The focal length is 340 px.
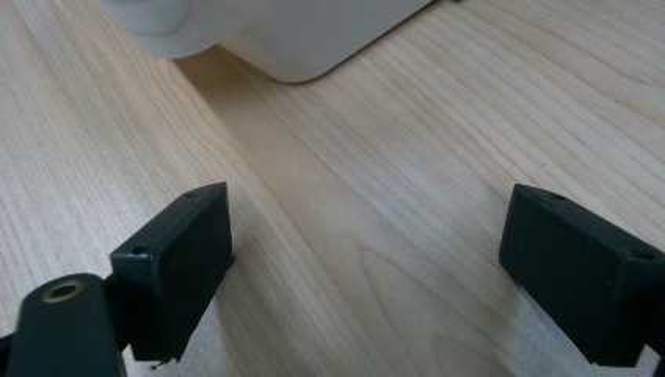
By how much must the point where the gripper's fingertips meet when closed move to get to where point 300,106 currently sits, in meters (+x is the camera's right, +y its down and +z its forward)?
(-0.021, -0.037, 0.014)

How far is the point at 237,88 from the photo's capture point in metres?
0.131

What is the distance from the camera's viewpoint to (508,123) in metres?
0.123

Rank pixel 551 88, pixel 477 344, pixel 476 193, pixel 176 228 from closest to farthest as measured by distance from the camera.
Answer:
pixel 176 228, pixel 477 344, pixel 476 193, pixel 551 88

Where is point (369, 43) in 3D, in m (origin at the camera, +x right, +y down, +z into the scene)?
(0.016, -0.061, 0.142)

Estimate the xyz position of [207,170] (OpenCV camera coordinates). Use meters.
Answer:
(-0.042, -0.006, 0.114)

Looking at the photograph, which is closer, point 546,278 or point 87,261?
point 546,278

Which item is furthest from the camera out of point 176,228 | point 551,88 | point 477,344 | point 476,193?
point 551,88

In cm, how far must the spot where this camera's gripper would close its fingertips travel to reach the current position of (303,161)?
2.4

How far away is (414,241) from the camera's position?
0.103 metres

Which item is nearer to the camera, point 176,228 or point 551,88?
point 176,228

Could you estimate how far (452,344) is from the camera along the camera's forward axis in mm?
89

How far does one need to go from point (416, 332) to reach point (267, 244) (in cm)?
4.9

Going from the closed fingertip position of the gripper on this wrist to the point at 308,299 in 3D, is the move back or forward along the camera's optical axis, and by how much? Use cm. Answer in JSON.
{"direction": "back", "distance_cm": 1.7}

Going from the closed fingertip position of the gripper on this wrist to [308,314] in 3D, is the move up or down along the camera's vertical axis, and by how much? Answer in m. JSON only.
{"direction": "down", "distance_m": 0.028}

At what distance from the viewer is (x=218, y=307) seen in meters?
0.094

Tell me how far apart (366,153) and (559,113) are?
0.074 m

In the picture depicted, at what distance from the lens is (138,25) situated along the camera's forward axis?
0.076 meters

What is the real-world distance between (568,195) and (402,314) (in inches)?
2.66

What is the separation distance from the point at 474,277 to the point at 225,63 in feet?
0.394

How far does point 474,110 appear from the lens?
0.125 metres

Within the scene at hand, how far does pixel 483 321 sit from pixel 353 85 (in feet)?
0.299

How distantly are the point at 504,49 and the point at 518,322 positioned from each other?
0.108 meters

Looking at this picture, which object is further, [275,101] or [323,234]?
[275,101]

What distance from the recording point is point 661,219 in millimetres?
105

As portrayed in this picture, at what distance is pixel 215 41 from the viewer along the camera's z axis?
3.43 inches

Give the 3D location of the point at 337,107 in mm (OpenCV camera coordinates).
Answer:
(2, -30, 126)
